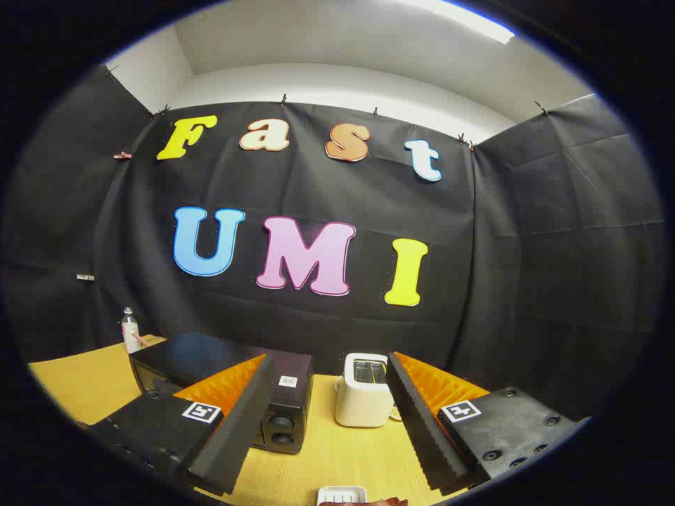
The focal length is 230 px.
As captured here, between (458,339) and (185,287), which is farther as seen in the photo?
(458,339)

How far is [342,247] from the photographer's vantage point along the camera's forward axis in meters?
0.893

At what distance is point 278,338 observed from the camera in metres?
0.812

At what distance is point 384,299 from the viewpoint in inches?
35.31

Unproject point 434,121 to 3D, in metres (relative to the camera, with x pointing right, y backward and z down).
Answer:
(0.577, -1.057, -0.891)

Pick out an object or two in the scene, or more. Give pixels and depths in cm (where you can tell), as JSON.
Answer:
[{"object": "wooden table", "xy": [84, 379]}, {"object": "white pop-up toaster", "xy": [364, 399], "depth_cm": 37.4}, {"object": "black toaster oven", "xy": [197, 354], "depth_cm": 34.5}, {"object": "small white dish", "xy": [343, 495]}, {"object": "small bottle", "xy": [130, 330]}]

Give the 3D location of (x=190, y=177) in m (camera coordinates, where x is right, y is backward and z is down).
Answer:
(-0.642, -0.813, -0.391)

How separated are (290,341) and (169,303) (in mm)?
540

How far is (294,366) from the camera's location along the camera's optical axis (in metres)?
0.385

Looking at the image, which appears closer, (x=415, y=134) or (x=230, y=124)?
(x=230, y=124)

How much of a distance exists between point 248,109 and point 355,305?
119.0 cm

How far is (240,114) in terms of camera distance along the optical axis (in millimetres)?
872

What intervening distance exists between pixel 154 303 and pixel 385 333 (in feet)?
3.290

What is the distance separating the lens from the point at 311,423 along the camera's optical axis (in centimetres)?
38.2

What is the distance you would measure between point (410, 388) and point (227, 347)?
0.451m

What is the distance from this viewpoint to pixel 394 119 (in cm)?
100.1

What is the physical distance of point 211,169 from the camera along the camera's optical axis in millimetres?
831
